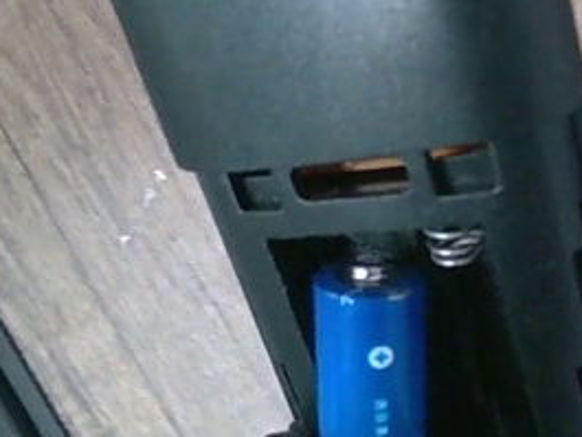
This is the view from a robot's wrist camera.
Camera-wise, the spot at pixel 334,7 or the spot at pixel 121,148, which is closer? It looks like the spot at pixel 334,7 is nearer.
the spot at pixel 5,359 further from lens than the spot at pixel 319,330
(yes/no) Yes.
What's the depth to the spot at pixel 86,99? The depth is 33.6 centimetres.
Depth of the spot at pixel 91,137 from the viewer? It's roughly 33.6 centimetres from the lens.
